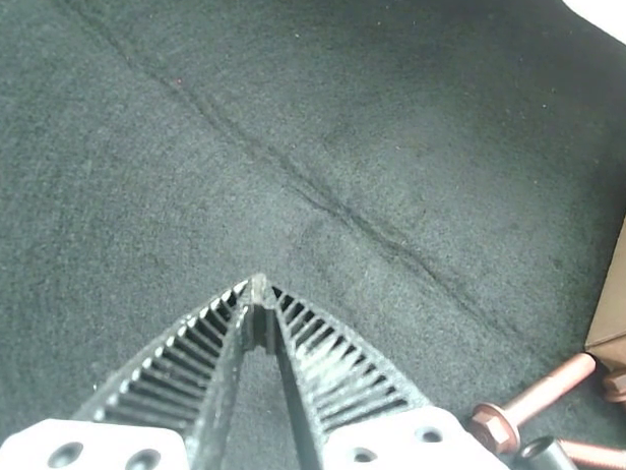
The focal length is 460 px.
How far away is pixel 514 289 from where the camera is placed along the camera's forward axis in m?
0.224

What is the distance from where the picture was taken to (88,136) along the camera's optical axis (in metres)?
0.203

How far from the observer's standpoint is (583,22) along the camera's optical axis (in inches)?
14.72

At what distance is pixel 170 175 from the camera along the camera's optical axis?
204mm

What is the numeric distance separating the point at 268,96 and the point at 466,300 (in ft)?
0.466

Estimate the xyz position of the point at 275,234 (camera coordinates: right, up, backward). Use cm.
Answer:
(-1.6, 0.0, -20.3)

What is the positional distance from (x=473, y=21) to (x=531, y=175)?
0.428ft

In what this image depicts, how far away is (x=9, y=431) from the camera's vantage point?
0.472 ft

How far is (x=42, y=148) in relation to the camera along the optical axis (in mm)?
194

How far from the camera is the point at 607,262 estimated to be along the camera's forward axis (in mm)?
250

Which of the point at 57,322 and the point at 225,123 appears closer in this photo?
the point at 57,322

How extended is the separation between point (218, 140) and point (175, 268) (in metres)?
0.069

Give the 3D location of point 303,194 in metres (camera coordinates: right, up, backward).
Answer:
(-0.005, 0.019, -0.217)

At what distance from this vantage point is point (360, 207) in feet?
0.730

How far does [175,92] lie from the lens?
0.748ft

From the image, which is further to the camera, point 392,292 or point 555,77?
point 555,77

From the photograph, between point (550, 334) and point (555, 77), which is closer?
point (550, 334)

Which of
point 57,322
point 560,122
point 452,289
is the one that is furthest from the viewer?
point 560,122

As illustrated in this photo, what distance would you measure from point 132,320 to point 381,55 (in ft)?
0.688

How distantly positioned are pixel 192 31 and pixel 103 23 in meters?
0.045

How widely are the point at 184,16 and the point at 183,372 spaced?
22.5 centimetres

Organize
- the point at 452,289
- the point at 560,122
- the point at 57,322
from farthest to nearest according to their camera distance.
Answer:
the point at 560,122
the point at 452,289
the point at 57,322

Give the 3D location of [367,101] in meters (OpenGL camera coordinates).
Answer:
(0.031, 0.075, -0.259)
